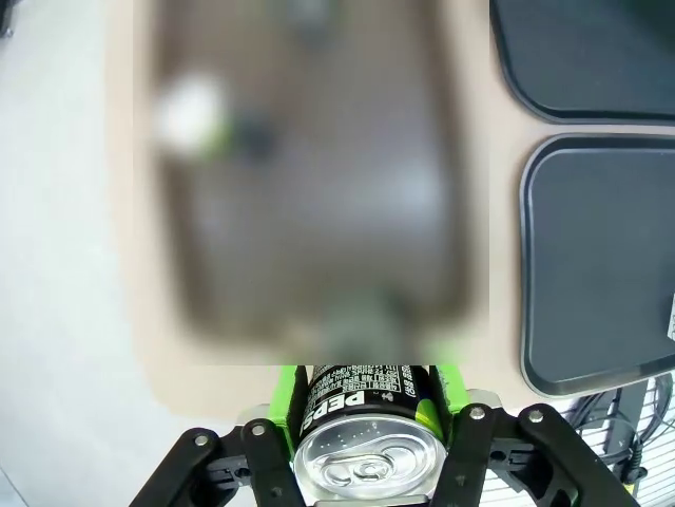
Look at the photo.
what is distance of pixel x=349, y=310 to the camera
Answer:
363 mm
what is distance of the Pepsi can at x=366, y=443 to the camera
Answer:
99 mm
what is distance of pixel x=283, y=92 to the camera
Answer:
324 mm
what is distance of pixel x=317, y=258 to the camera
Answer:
356 mm
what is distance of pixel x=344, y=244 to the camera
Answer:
350 mm
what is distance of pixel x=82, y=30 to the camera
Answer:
328 mm
